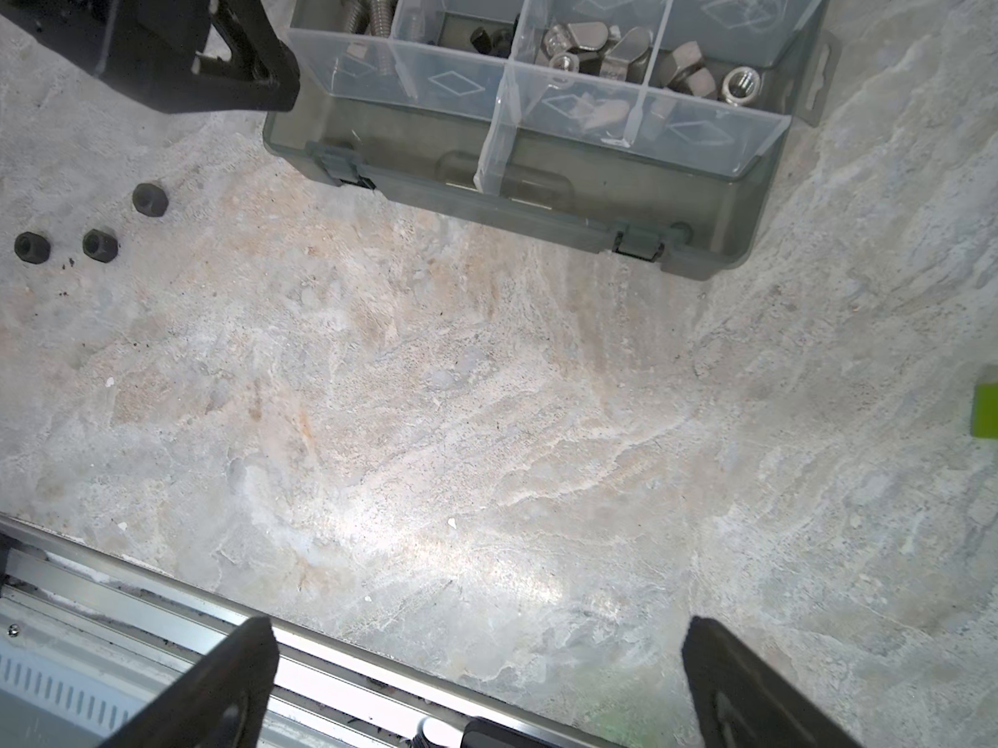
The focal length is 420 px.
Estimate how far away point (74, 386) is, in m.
0.352
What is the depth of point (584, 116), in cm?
24.9
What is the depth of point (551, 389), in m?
0.282
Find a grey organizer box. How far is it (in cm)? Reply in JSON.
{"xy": [587, 162], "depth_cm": 27.7}
